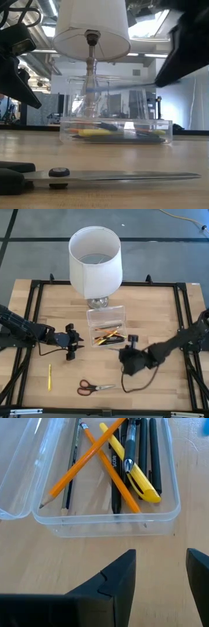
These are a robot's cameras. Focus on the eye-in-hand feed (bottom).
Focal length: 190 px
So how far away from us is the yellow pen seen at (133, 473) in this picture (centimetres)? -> 18.7 cm
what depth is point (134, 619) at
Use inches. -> 5.5 in
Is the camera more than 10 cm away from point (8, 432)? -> yes
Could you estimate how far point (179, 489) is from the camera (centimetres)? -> 19.2 cm
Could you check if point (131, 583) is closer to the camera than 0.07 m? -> no
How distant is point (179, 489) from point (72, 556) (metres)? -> 0.128 m
